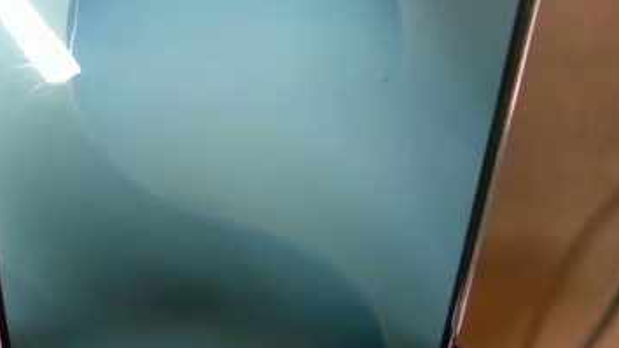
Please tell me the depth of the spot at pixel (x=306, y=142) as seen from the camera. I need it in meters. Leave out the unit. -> 0.074
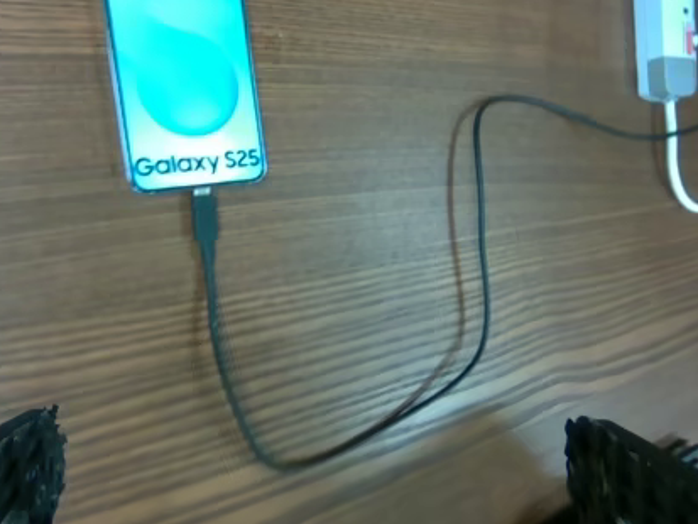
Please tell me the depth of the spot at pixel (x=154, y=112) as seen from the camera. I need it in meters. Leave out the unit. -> 0.256
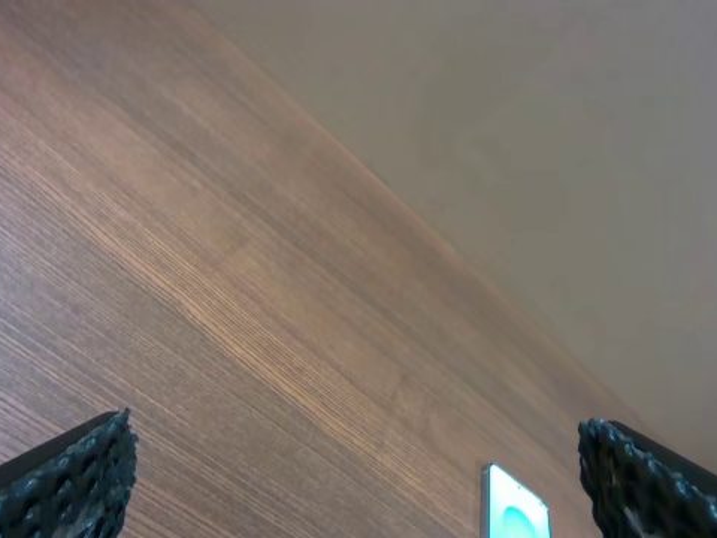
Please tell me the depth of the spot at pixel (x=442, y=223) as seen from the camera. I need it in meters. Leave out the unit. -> 0.627
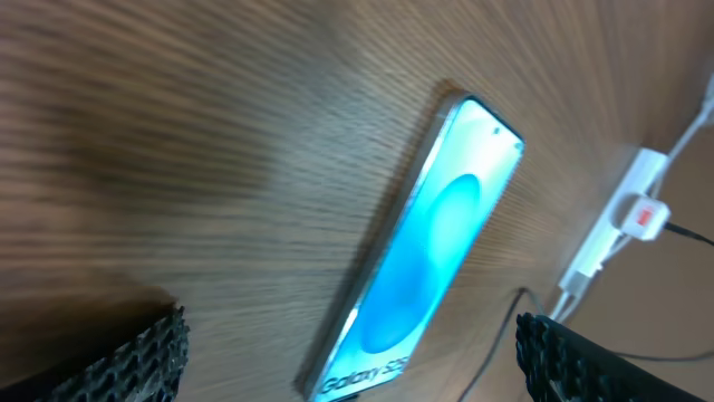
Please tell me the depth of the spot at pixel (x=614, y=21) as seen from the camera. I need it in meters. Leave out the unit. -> 0.209
